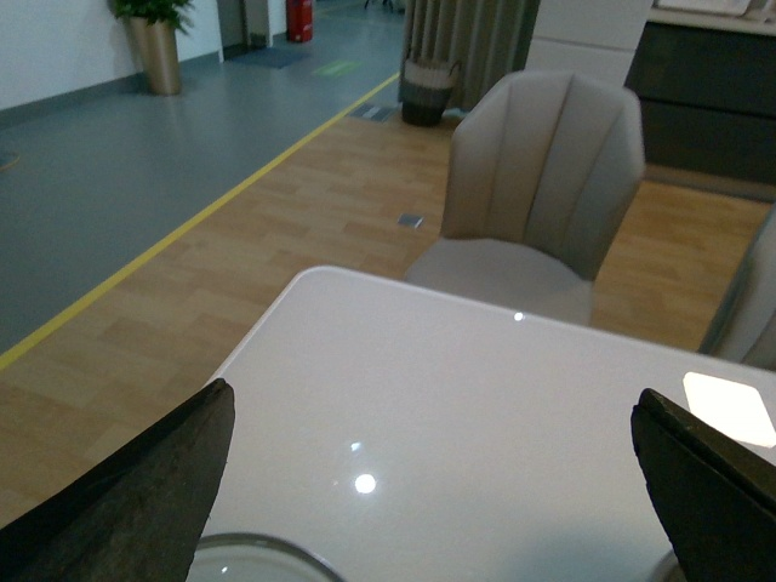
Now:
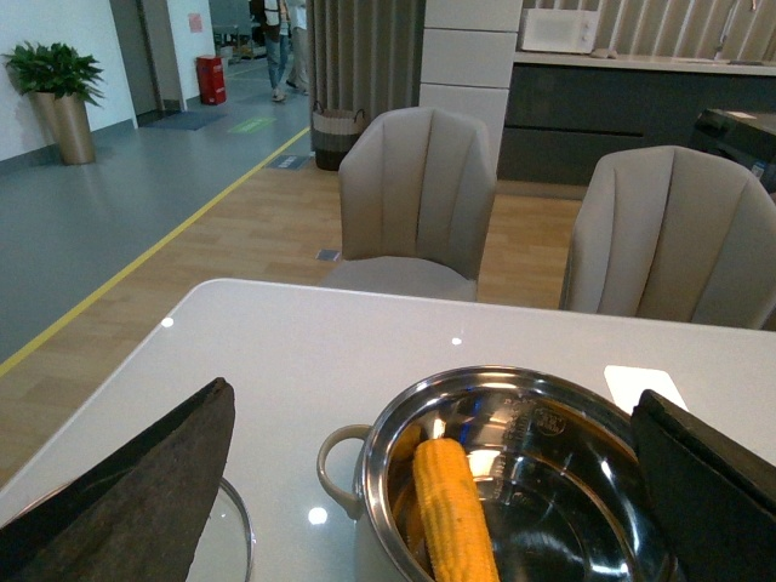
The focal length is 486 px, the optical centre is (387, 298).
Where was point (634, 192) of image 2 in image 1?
out of view
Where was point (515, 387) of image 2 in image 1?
out of view
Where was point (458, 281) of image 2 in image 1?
[572, 282]
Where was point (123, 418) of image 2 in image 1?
hidden
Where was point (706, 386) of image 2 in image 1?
out of view
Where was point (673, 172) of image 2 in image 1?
out of view
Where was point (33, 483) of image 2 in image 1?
hidden
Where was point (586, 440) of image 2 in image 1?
out of view
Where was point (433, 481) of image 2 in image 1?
out of view
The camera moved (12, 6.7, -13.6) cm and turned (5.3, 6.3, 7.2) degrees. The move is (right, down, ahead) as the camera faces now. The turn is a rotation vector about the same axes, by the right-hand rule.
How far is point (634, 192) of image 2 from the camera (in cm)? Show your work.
Same point in image 1: out of view, so can't triangulate
Depth ≈ 103.0 cm
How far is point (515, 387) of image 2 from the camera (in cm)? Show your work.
Same point in image 1: out of view, so can't triangulate
Depth ≈ 42.3 cm
